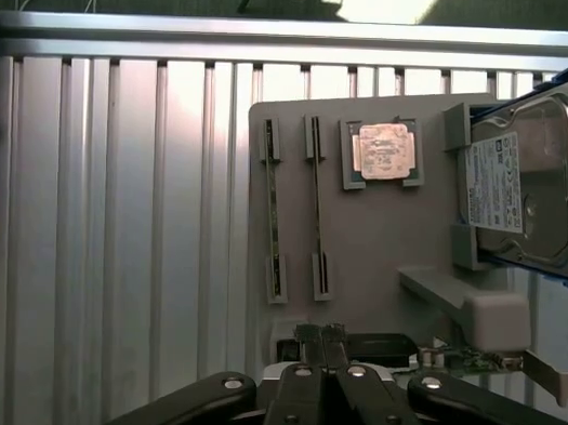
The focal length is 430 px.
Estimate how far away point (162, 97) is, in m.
0.360
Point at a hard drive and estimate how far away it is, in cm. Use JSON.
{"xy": [540, 206], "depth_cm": 23.5}
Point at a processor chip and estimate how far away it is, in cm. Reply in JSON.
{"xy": [384, 146], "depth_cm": 33.6}
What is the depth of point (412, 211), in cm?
34.9
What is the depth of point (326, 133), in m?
0.345
